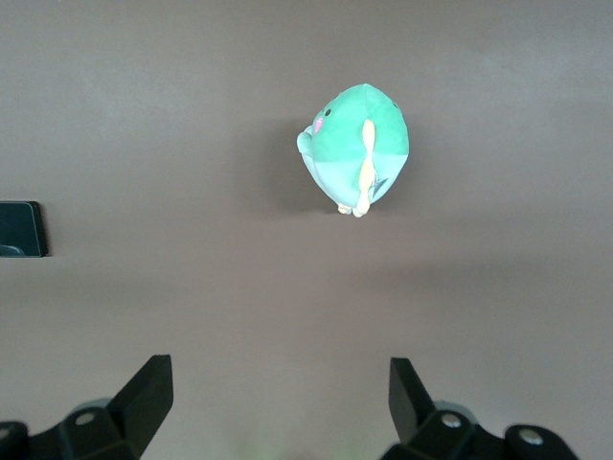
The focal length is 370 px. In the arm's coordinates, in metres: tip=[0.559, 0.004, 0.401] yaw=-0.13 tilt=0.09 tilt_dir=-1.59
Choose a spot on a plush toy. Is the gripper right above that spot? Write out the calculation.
Plush toy: at (354, 146)
Where the gripper would land: (296, 215)
Gap right in the picture ≈ 0.061 m
Gap up in the picture ≈ 0.099 m
Picture right, in the arm's axes = (cos(yaw), sin(yaw)) = (cos(-0.13), sin(-0.13)) = (0.992, -0.130)
Picture up, in the arm's axes = (-sin(yaw), cos(yaw)) = (0.130, 0.992)
Move = gap right × picture right + gap up × picture up = 0.061 × (0.992, -0.130) + 0.099 × (0.130, 0.992) = (0.073, 0.090) m
New position = tip + move = (0.559, 0.004) + (0.073, 0.090) = (0.632, 0.094) m
Distance to move = √(0.073² + 0.090²) = 0.116 m
Lined up (within 0.02 m)? 0.116 ≥ 0.02, so no
